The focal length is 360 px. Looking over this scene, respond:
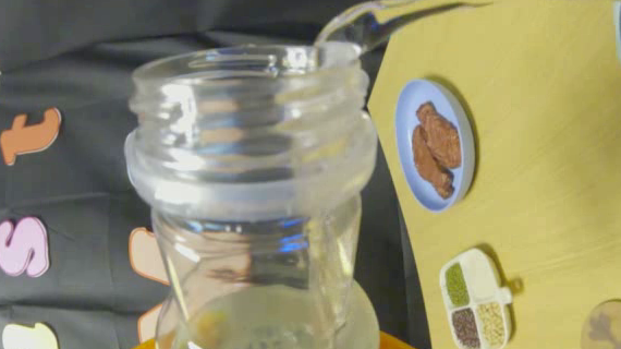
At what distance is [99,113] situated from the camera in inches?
36.97

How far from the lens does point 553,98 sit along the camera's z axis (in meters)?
0.267

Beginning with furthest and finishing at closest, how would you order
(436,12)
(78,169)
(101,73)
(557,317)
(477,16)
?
(101,73) > (78,169) > (436,12) > (477,16) > (557,317)

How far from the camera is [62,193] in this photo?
0.815 m

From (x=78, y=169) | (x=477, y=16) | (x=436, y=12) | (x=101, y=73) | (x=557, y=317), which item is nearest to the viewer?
(x=557, y=317)

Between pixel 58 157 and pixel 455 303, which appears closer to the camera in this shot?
pixel 455 303

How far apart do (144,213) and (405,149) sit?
0.604 meters

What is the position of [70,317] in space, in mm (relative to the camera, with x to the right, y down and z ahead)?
(-579, 401, 661)

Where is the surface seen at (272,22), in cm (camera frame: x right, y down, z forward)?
(-10.2, -52.3, 97.8)

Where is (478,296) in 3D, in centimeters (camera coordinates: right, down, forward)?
(21.7, 17.2, 39.3)

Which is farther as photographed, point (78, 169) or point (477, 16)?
point (78, 169)

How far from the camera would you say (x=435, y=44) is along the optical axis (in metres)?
0.454

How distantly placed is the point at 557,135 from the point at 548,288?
17.0cm

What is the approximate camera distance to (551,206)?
0.286m

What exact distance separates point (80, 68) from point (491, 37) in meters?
1.221

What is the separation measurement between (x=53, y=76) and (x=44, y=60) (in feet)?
0.536

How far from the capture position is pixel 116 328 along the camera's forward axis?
0.656 metres

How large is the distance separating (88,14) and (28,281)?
3.172 feet

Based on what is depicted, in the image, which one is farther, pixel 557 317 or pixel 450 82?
pixel 450 82

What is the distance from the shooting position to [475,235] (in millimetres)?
421

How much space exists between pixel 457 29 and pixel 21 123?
1.313 metres

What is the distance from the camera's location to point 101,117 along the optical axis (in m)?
0.931

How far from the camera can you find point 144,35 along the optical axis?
1011mm
